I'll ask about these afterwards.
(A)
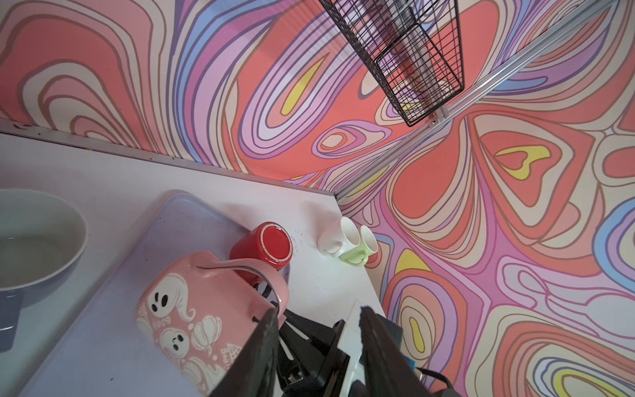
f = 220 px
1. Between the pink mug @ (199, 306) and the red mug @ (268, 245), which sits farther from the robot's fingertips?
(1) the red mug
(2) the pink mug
1
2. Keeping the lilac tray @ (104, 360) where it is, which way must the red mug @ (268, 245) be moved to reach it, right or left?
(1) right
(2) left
2
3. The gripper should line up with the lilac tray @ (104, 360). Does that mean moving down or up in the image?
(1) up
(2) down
2
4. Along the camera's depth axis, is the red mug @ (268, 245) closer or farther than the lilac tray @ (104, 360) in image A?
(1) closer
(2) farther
2
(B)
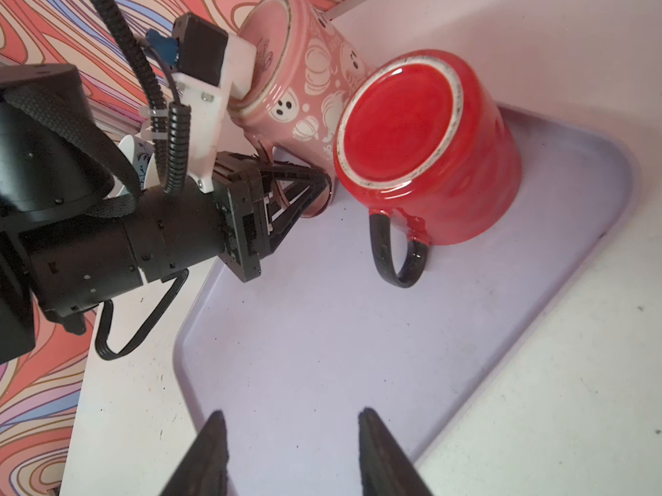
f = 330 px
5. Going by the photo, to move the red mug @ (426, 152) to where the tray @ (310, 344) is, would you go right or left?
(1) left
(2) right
1
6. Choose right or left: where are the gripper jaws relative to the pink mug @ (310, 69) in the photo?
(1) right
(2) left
2
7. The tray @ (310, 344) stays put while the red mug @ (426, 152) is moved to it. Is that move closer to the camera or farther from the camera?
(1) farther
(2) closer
1
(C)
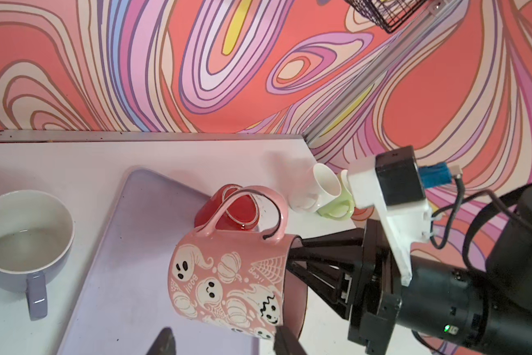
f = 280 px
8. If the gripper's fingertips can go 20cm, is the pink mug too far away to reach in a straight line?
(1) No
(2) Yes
1
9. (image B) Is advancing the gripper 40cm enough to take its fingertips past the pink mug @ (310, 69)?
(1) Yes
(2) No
1
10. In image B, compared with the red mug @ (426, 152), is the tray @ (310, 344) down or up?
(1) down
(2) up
1
